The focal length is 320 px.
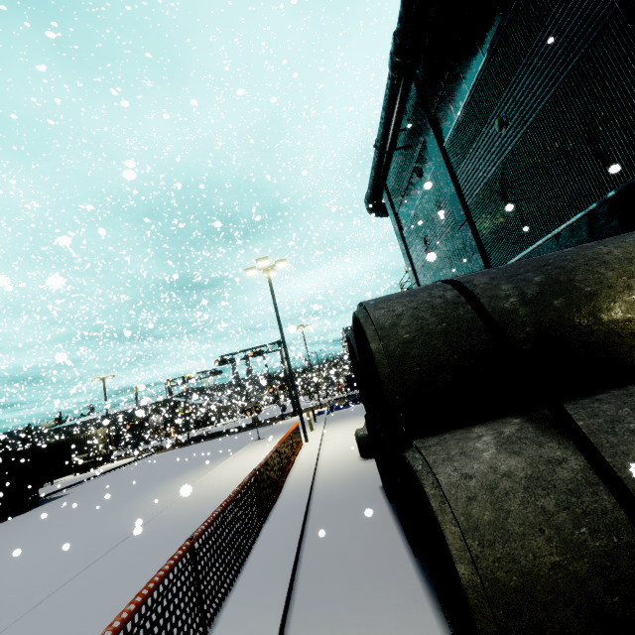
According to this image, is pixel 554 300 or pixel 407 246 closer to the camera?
pixel 554 300

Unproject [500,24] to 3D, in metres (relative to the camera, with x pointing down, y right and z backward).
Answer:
(-8.15, 5.09, -8.83)

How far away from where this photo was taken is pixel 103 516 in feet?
42.0

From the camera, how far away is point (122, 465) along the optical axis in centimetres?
3108

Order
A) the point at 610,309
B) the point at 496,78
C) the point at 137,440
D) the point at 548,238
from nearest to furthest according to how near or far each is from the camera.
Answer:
the point at 610,309, the point at 548,238, the point at 496,78, the point at 137,440

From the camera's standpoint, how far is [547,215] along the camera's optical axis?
8930mm

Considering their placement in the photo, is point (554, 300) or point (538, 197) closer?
point (554, 300)

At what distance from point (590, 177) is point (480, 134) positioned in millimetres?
4643

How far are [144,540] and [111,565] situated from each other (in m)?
1.06

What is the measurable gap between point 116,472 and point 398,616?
31.9m

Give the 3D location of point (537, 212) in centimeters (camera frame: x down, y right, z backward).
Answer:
(-305, 641, -926)

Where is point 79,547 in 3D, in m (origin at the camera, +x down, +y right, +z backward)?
(6.95, -7.19, -9.60)

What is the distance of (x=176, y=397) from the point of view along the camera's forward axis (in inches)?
2876

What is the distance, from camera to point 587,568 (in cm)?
210

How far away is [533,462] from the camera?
8.40 feet

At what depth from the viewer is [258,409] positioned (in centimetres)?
2294

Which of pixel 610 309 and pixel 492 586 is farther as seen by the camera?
pixel 610 309

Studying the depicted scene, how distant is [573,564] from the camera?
6.93 ft

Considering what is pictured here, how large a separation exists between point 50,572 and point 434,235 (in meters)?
18.8

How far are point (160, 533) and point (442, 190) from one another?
16233mm

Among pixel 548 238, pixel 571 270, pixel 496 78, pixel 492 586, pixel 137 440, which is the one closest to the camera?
pixel 492 586

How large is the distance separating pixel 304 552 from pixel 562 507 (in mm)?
4775

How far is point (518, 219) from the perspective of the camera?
33.1 feet
